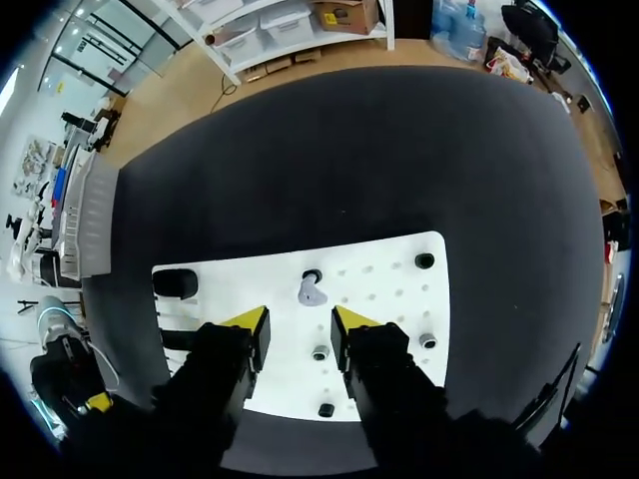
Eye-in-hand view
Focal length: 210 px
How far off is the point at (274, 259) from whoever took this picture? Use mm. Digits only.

162

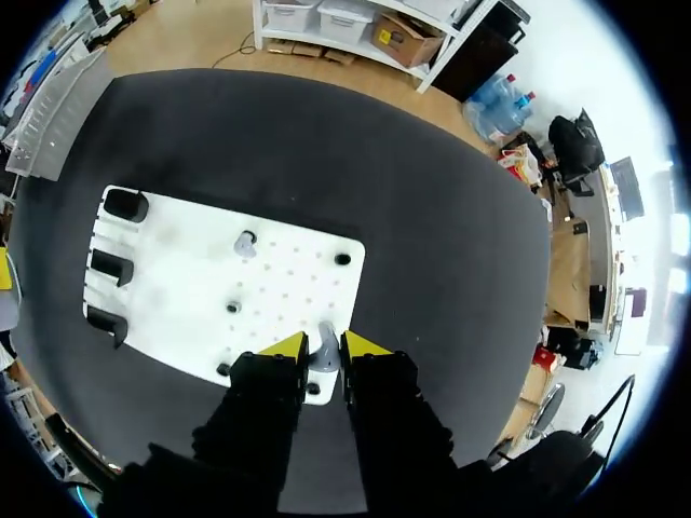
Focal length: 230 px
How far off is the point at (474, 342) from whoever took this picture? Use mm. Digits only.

221

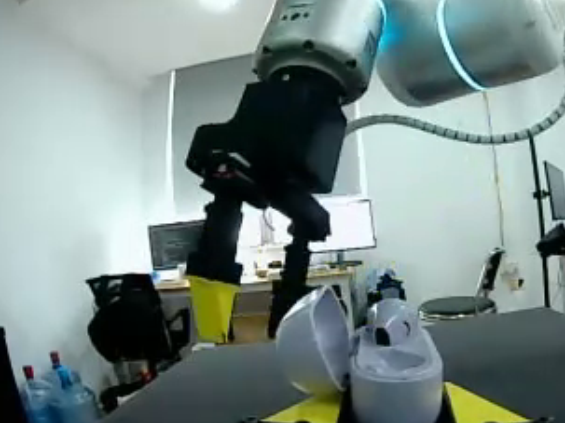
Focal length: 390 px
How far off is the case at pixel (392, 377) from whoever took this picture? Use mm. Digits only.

89

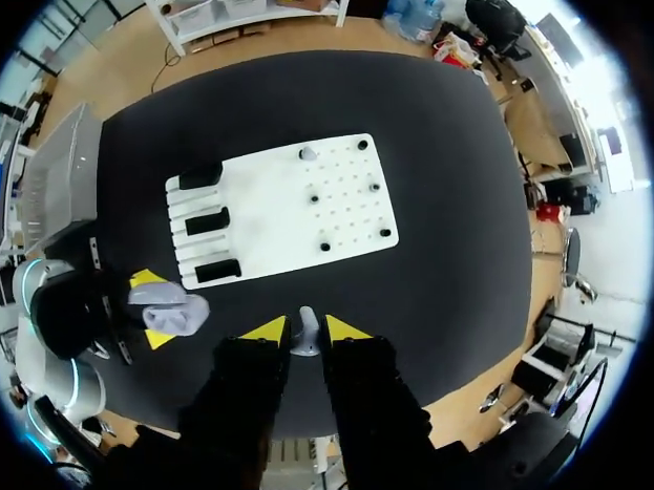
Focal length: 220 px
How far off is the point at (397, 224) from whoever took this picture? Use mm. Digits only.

292

